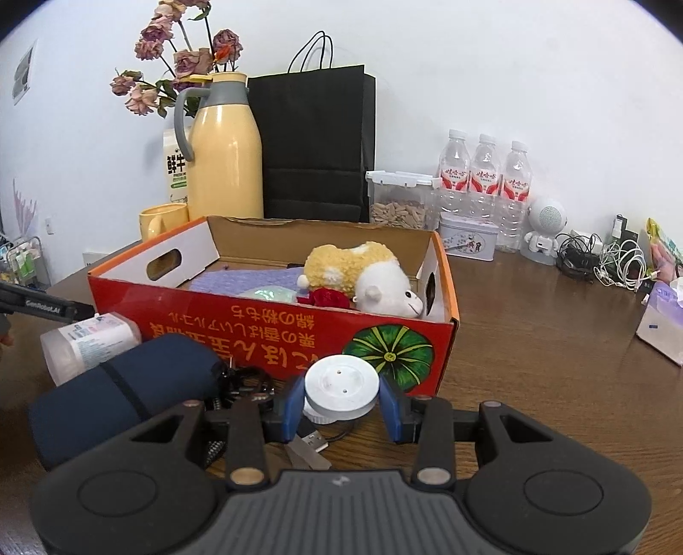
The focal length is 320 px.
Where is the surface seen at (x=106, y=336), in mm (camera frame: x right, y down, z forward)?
(-183, 22, 196)

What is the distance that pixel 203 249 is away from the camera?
0.420 meters

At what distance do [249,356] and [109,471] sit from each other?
18.5 cm

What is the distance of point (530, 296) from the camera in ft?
1.293

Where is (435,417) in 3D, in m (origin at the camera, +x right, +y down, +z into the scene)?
(0.026, 0.030, 0.082)

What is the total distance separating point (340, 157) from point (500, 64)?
0.400 m

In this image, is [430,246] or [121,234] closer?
[430,246]

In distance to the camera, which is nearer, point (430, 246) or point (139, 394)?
point (139, 394)

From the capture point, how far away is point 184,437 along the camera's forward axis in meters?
0.067

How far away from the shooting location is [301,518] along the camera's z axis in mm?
45

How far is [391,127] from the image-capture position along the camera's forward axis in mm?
574

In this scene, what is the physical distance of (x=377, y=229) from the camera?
1.280 feet

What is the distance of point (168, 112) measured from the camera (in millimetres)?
671

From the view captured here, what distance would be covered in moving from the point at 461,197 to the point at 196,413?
1.949 feet

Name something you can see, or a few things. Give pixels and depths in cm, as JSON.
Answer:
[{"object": "USB plug", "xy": [314, 440], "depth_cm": 18.1}, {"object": "white round disc", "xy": [342, 384], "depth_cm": 11.8}, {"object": "white wipes pack", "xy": [90, 342], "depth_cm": 18.3}, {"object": "yellow-and-white plush toy", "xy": [363, 273], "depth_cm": 31.6}, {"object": "navy soft case", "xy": [124, 393], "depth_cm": 14.4}, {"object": "red cardboard box", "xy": [273, 337], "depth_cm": 21.6}]

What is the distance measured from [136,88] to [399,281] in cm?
64.9

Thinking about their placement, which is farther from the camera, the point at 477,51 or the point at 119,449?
the point at 477,51

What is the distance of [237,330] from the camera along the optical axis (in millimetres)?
220
